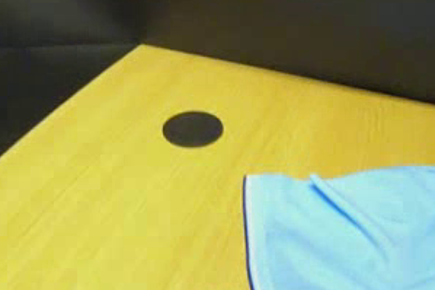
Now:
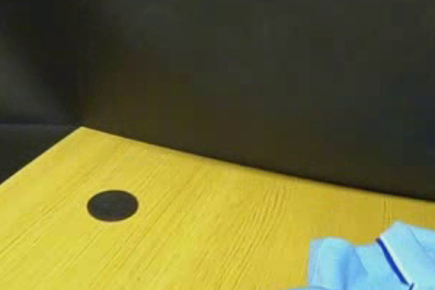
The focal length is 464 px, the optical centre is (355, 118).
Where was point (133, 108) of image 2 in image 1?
[206, 21]
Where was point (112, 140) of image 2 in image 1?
[181, 57]
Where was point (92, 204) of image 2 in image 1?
[168, 129]
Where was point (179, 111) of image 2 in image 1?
[266, 23]
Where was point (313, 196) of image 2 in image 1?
[417, 118]
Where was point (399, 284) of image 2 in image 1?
out of view
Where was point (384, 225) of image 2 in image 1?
out of view
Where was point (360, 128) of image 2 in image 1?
out of view
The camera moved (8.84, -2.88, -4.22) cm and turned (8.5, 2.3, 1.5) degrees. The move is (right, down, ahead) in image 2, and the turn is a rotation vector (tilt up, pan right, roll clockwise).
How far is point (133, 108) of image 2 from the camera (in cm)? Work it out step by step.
In image 1: (206, 21)
Lens distortion: too large to triangulate
Estimated depth ≈ 49.6 cm
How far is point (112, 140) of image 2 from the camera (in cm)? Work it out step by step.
In image 1: (181, 57)
Lens distortion: too large to triangulate
Estimated depth ≈ 51.4 cm
